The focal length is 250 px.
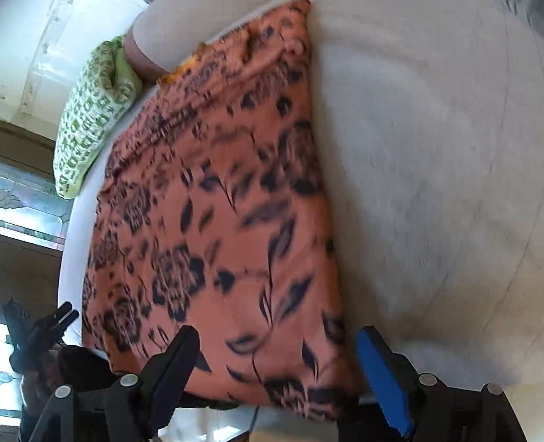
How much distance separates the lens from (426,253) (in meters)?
0.10

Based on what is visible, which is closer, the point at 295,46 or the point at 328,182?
the point at 328,182

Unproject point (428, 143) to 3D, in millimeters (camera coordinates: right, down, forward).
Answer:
(87, -47, 118)

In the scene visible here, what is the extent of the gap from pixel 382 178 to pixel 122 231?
0.30 m

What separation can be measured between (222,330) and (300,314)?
5.7 centimetres

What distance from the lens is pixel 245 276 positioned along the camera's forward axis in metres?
0.15

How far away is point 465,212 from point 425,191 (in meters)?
0.03

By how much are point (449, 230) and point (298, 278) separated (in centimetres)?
8.1

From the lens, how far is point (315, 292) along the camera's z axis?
0.397 feet

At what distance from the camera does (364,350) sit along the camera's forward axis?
0.09m

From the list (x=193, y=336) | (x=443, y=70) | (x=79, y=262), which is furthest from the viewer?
(x=79, y=262)

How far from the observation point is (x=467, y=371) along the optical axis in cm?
6.8

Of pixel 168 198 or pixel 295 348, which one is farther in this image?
pixel 168 198

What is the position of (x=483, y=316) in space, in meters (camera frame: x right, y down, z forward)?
(0.090, 0.036, 0.073)

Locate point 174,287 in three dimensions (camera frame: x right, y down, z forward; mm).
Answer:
(-80, 53, 190)

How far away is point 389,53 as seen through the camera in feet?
0.53

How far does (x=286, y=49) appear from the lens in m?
0.21

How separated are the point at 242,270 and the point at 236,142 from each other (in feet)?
0.35

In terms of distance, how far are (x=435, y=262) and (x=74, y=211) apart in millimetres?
1000

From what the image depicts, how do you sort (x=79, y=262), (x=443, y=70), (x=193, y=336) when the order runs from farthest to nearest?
1. (x=79, y=262)
2. (x=443, y=70)
3. (x=193, y=336)

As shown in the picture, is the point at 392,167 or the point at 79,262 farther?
the point at 79,262

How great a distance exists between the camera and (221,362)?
0.14m

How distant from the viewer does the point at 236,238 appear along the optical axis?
16.4cm
